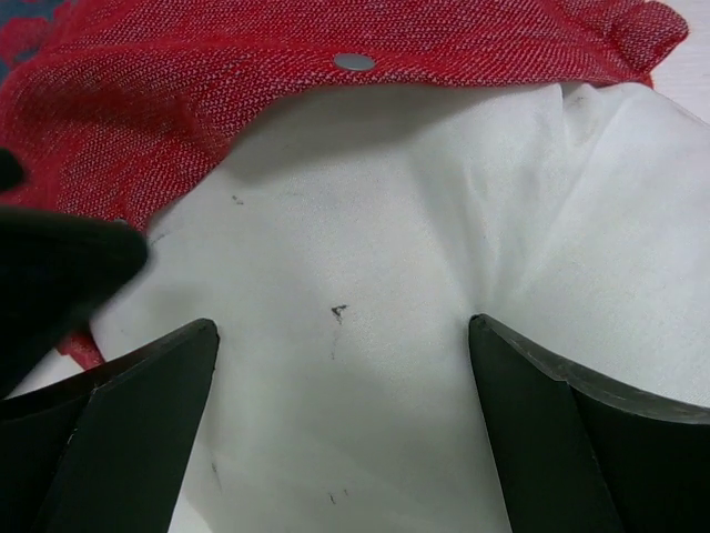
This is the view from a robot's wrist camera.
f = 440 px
### Please find the distance between the white pillow near (371,217) and the gripper's fingertips. (in centimeters) Format: JSON
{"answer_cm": 3.9}

